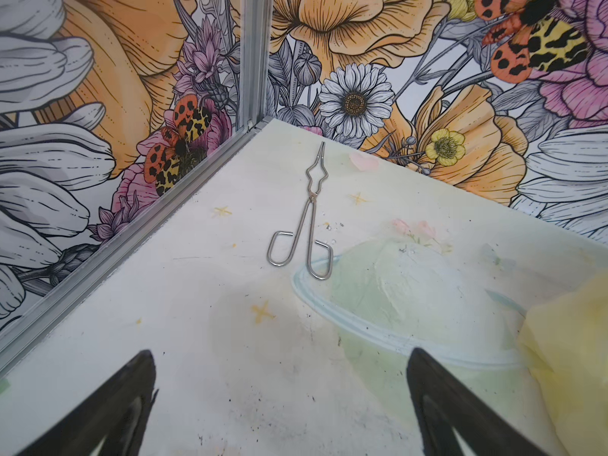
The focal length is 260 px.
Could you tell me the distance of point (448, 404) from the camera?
7.9cm

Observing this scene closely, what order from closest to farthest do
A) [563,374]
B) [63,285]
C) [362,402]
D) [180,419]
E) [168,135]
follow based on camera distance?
1. [180,419]
2. [362,402]
3. [563,374]
4. [63,285]
5. [168,135]

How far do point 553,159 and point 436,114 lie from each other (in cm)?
17.3

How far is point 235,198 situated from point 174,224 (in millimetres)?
83

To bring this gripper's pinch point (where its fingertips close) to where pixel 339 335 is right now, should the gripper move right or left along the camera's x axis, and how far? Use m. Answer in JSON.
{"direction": "right", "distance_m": 0.042}

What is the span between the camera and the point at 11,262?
216 millimetres

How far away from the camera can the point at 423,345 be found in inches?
10.53

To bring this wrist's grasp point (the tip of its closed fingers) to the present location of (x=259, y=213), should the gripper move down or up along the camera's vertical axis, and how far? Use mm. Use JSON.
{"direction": "up", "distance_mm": 66}

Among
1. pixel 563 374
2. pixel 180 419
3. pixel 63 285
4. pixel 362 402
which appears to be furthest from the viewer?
pixel 63 285

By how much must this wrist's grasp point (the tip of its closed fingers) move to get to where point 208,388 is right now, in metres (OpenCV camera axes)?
(-0.069, 0.074, 0.111)

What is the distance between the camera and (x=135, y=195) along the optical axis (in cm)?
32.6

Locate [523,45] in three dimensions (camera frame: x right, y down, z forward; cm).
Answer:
(27.7, -21.6, 34.3)

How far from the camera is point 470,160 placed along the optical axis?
45.0 centimetres

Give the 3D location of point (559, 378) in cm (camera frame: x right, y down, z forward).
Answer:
(22.2, 12.3, 24.9)

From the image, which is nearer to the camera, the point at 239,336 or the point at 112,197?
the point at 239,336

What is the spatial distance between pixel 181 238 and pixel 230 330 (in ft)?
0.384

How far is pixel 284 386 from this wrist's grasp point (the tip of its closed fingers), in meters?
0.147

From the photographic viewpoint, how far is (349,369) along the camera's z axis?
0.239m

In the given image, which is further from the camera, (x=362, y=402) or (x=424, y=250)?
(x=424, y=250)

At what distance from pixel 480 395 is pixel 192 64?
1.562 feet

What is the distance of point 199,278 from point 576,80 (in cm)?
51.0

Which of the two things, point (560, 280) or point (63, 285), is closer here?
point (63, 285)

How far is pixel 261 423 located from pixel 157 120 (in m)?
0.334

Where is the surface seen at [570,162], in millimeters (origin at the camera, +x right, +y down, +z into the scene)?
(384, -89, 404)

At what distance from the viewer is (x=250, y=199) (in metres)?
0.344

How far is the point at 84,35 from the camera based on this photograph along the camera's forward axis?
0.665ft

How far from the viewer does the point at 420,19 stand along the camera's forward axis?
0.359 meters
